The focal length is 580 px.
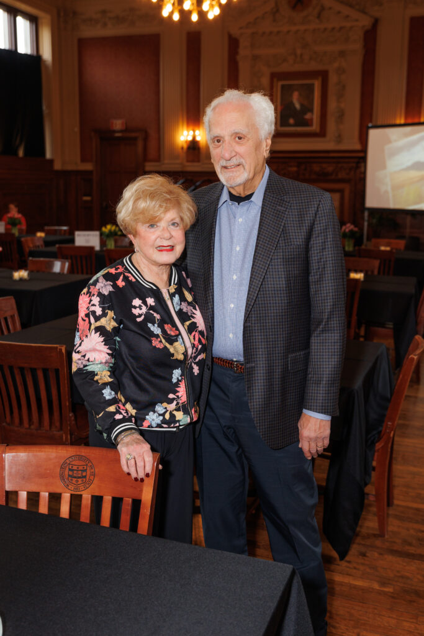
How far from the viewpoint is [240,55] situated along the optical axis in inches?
458

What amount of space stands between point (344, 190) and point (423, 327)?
22.4ft

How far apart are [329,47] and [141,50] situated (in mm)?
4088

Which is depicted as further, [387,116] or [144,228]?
[387,116]

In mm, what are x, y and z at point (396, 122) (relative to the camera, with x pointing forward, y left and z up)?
(11031, -3520, 3728)

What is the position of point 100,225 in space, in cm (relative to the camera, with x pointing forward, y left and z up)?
(1366, 264, 219)

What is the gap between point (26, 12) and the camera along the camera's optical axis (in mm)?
12555

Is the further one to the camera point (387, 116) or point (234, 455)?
point (387, 116)

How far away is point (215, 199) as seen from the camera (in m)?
2.00

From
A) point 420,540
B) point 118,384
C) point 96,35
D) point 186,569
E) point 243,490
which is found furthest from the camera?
point 96,35

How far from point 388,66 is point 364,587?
35.0ft

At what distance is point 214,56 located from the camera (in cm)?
1186

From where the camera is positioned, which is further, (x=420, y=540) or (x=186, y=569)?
(x=420, y=540)

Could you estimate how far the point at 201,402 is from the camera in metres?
1.97

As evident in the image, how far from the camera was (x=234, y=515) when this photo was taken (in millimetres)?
2150

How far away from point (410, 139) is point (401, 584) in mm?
9338

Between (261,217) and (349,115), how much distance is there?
412 inches

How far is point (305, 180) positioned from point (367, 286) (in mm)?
6687

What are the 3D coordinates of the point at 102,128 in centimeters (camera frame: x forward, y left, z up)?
(1329, 253, 435)

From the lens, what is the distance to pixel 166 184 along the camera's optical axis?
1803 mm

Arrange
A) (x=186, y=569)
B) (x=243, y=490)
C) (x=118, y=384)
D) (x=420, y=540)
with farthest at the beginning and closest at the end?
(x=420, y=540), (x=243, y=490), (x=118, y=384), (x=186, y=569)

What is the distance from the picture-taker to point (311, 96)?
1140 cm

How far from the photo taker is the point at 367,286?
18.0 feet
